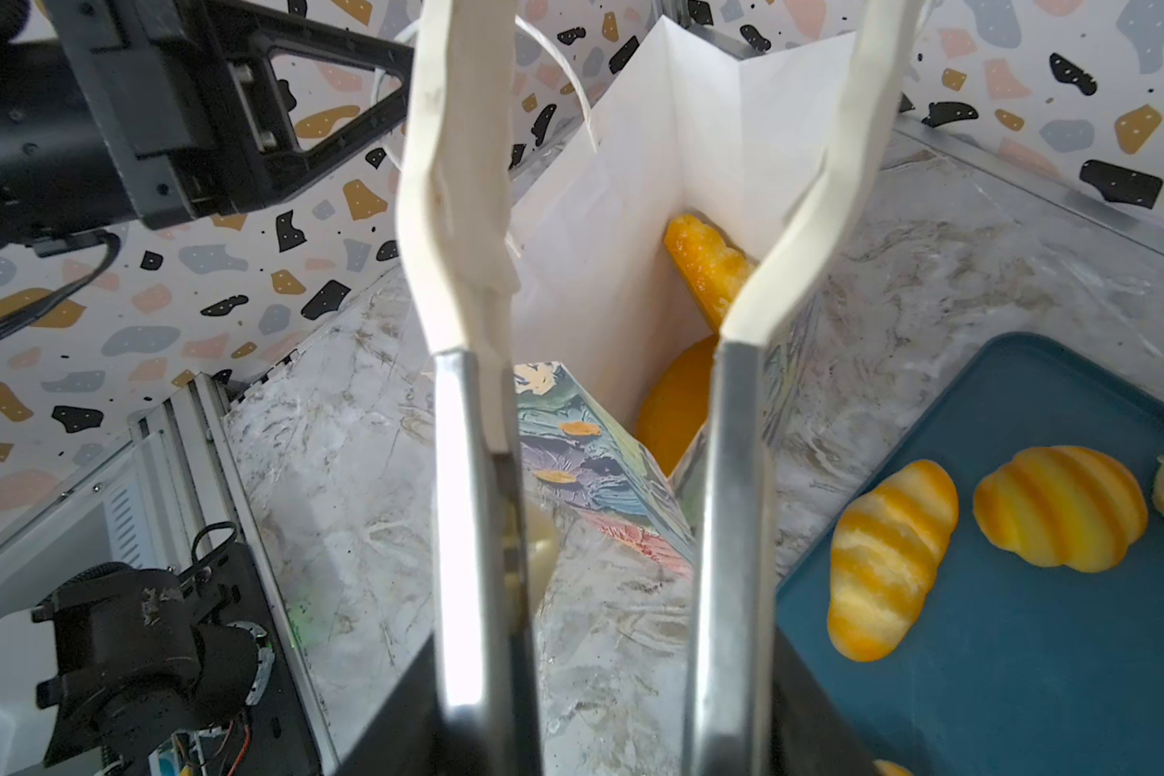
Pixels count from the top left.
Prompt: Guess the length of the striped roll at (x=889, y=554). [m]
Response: Roughly 0.128 metres at its longest.

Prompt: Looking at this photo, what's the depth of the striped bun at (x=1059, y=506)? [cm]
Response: The striped bun at (x=1059, y=506) sits about 31.9 centimetres away.

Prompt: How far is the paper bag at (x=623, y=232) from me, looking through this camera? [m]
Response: Depth: 0.299 metres.

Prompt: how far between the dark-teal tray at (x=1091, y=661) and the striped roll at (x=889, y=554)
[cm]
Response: Roughly 12.0 centimetres.

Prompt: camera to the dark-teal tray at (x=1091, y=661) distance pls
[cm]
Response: Close to 31.2 centimetres.

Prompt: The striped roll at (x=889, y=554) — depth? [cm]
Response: The camera is 33.5 centimetres from the striped roll at (x=889, y=554).

